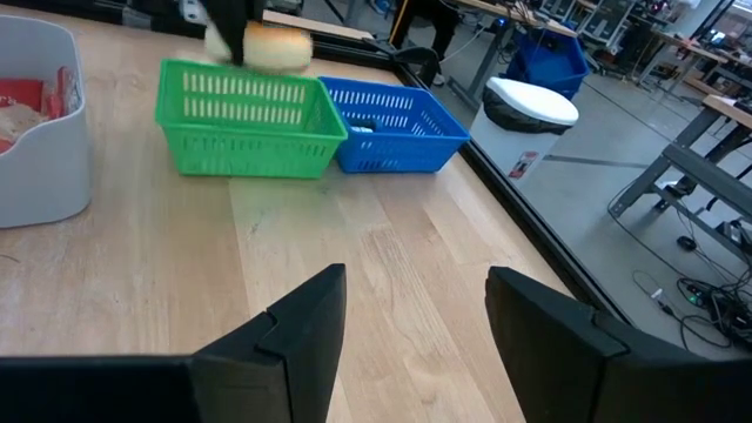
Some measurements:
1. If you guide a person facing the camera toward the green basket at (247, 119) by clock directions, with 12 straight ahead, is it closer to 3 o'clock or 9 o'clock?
3 o'clock
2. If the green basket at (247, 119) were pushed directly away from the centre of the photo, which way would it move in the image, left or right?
left
